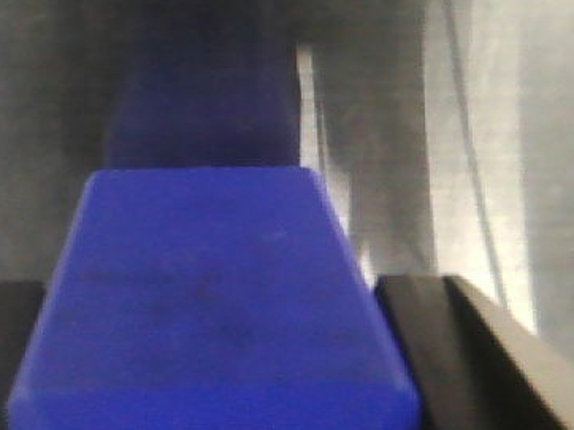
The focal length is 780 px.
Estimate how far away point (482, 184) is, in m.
0.166
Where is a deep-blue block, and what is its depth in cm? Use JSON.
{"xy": [213, 375], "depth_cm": 7.6}
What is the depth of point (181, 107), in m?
0.161
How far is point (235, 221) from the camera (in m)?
0.110
